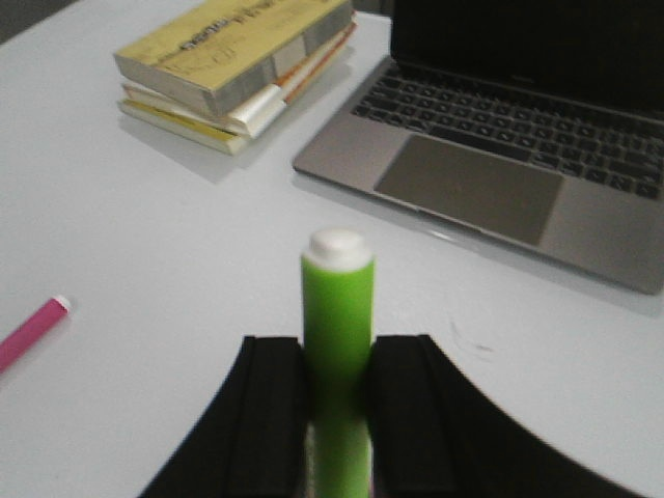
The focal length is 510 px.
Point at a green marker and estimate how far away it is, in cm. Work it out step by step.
Pixel: (337, 259)
Opposite edges: (307, 363), (366, 363)
Size in the image = 366 - 307 = 59 px
True size ≈ 1.2 cm
Distance = focal length * true size / size in the image = 510 * 1.2 / 59 = 10.4 cm
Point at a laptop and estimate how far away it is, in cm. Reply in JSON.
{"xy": [508, 118], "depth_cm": 48.8}
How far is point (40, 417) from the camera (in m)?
0.33
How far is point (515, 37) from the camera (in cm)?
50.3
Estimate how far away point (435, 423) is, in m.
0.09
